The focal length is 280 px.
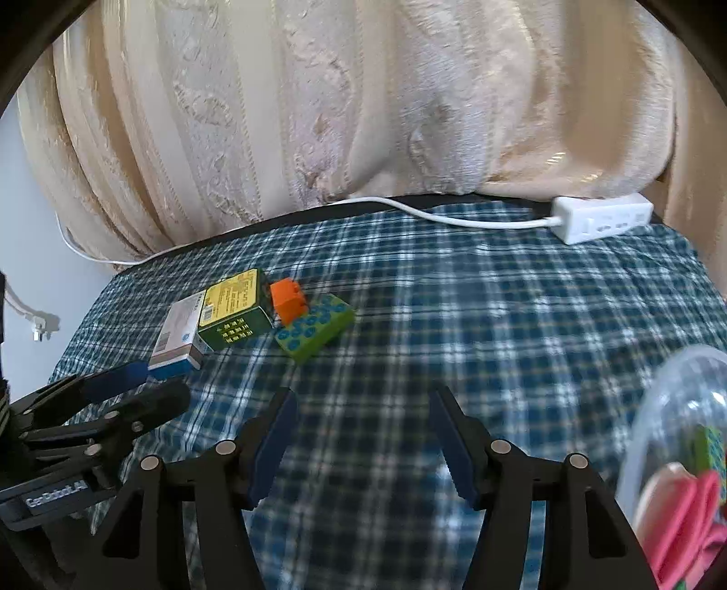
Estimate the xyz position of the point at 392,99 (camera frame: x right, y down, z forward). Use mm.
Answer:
(26, -211, 206)

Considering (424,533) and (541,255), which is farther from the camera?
(541,255)

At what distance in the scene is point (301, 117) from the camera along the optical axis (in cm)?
27.4

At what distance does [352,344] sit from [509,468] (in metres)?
0.16

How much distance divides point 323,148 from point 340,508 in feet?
1.21

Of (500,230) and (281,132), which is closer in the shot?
(500,230)

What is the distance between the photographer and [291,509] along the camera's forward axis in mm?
132

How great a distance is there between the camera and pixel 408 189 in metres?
0.34

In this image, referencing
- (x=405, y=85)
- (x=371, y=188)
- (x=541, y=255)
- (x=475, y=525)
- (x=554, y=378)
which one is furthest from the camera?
(x=371, y=188)

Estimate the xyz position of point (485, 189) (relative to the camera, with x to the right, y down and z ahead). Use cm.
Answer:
(14.5, -15.8, 29.1)

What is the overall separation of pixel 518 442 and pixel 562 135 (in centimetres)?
34.6

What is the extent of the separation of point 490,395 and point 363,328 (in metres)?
0.11

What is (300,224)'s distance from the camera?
37.6 cm

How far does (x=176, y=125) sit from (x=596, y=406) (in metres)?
0.55

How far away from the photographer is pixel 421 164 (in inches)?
11.35

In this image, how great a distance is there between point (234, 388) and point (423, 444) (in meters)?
0.15

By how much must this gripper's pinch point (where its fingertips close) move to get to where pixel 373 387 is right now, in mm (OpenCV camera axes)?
(4, 9, 53)

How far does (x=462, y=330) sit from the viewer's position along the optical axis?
0.20 meters

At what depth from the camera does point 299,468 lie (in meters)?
0.15

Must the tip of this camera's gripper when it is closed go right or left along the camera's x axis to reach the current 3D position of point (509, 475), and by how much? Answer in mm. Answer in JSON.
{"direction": "right", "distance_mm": 39}

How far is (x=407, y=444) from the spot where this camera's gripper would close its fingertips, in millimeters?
48

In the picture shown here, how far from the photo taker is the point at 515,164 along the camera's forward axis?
10.49 inches

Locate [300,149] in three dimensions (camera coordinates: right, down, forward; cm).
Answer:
(-8.5, -22.0, 30.8)

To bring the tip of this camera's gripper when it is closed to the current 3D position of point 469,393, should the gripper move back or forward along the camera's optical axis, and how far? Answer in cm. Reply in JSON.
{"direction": "forward", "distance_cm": 3.3}

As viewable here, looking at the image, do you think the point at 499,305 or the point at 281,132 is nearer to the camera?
the point at 499,305

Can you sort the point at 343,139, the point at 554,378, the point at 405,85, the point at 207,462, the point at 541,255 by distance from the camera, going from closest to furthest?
1. the point at 207,462
2. the point at 554,378
3. the point at 405,85
4. the point at 541,255
5. the point at 343,139

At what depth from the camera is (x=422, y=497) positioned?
12.6 centimetres
